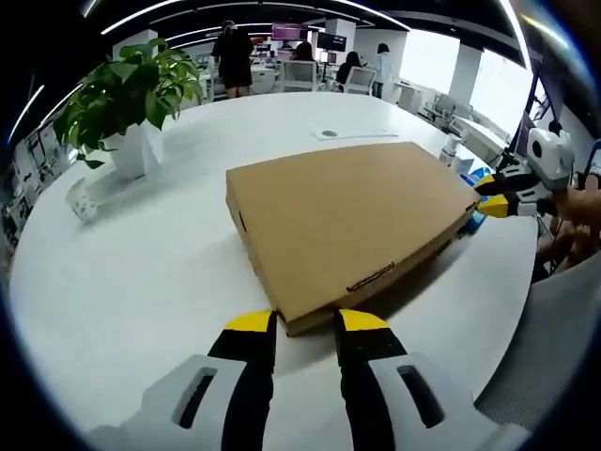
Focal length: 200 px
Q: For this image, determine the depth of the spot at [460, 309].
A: Approximately 18.8 cm.
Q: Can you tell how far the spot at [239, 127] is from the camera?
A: About 49.4 cm.
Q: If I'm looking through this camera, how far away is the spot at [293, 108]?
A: The spot at [293, 108] sits about 63.9 cm away.
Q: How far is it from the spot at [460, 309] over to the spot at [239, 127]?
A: About 63.3 cm apart.
